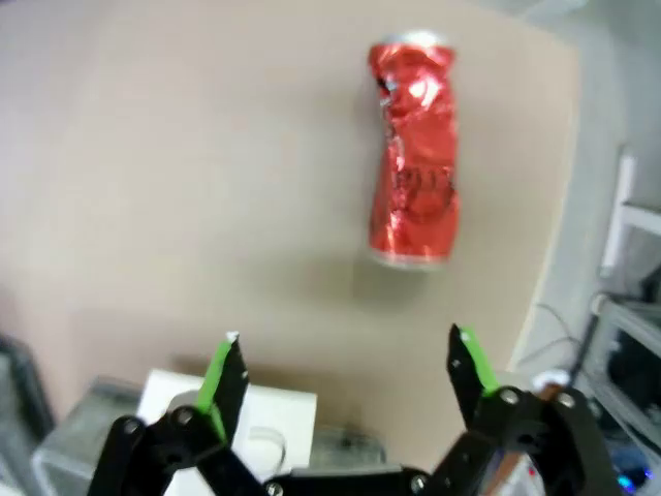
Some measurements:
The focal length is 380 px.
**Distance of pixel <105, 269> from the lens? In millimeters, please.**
Around 278 millimeters.

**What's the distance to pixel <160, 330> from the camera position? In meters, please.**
It's roughly 0.282 meters from the lens.

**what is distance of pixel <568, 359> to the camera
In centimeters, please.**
Around 119.6 centimeters.

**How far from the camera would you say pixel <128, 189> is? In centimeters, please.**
25.8 centimeters from the camera.

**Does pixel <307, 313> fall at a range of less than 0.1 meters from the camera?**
no

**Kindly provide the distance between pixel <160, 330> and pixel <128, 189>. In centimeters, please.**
It's about 11.4 centimeters.

